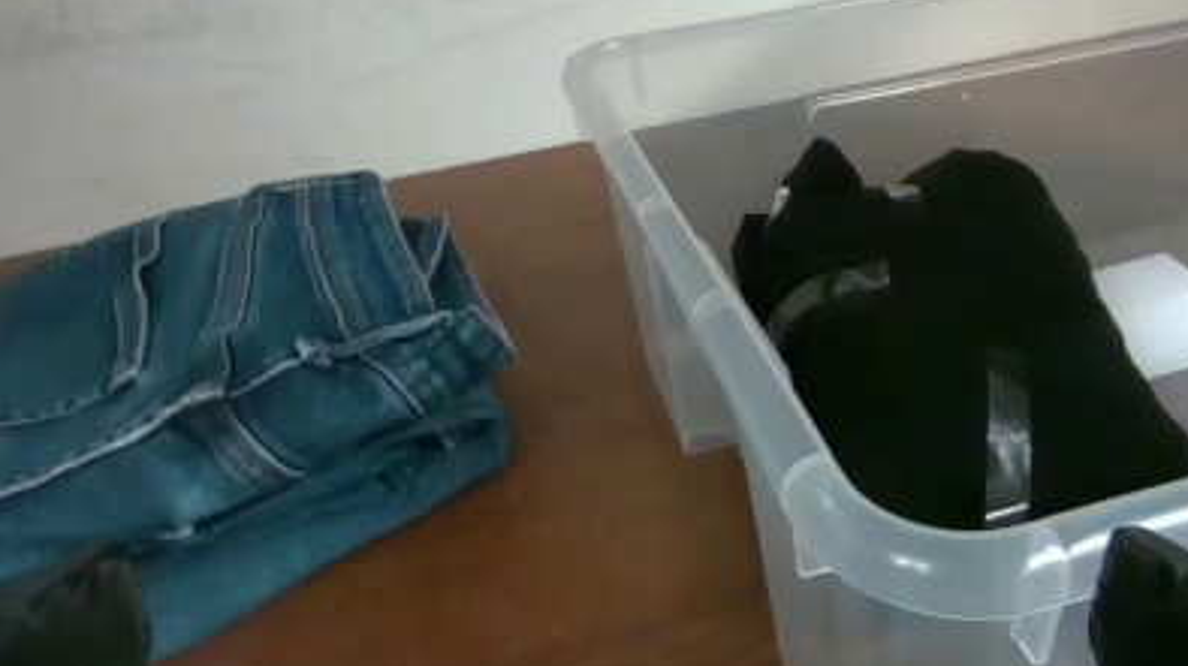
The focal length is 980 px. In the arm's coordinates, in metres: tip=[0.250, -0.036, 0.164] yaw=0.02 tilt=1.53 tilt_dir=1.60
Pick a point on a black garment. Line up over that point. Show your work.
Black garment: at (975, 242)
Going straight down, the gripper lands: below the picture
Error right in the picture ≈ 0.111 m
Error up in the picture ≈ 0.234 m
Picture right, in the arm's axes = (cos(yaw), sin(yaw)) = (cos(0.02), sin(0.02)) = (1.000, 0.020)
Picture up, in the arm's axes = (-sin(yaw), cos(yaw)) = (-0.020, 1.000)
Move = error right · picture right + error up · picture up = 0.111 · (1.000, 0.020) + 0.234 · (-0.020, 1.000) = (0.106, 0.236) m
Goal = tip + move = (0.250, -0.036) + (0.106, 0.236) = (0.356, 0.200) m
Distance to move = √(0.106² + 0.236²) = 0.259 m
Lined up before moving (within 0.02 m)? 0.259 ≥ 0.02, so no
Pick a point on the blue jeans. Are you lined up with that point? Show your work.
Blue jeans: at (212, 402)
Going straight down, the gripper lands: below the picture
Error right in the picture ≈ -0.144 m
Error up in the picture ≈ 0.182 m
Picture right, in the arm's axes = (cos(yaw), sin(yaw)) = (cos(0.02), sin(0.02)) = (1.000, 0.020)
Picture up, in the arm's axes = (-sin(yaw), cos(yaw)) = (-0.020, 1.000)
Move = error right · picture right + error up · picture up = -0.144 · (1.000, 0.020) + 0.182 · (-0.020, 1.000) = (-0.148, 0.179) m
Goal = tip + move = (0.250, -0.036) + (-0.148, 0.179) = (0.102, 0.143) m
Distance to move = √((-0.148)² + 0.179²) = 0.232 m
Lined up (within 0.02 m)? 0.232 ≥ 0.02, so no
